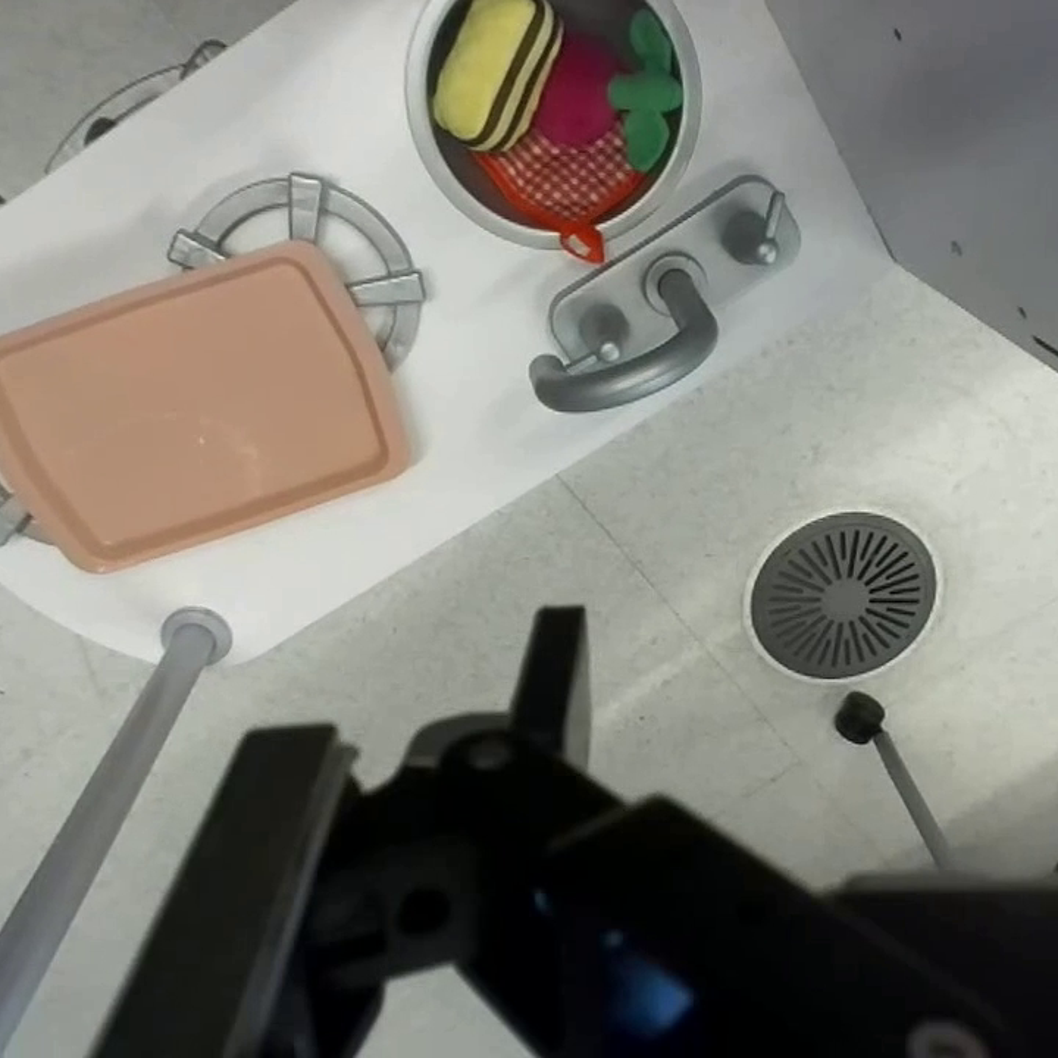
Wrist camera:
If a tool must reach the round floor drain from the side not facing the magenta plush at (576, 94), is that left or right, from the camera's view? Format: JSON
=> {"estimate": "right"}
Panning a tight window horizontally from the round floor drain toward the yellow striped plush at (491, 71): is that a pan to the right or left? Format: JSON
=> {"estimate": "left"}
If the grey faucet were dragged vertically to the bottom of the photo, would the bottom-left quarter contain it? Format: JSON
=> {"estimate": "no"}
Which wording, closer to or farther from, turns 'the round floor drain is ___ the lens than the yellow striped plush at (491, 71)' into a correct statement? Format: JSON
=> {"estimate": "farther from"}
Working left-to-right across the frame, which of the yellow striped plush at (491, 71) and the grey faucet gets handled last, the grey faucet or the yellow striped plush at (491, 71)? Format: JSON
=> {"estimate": "the grey faucet"}
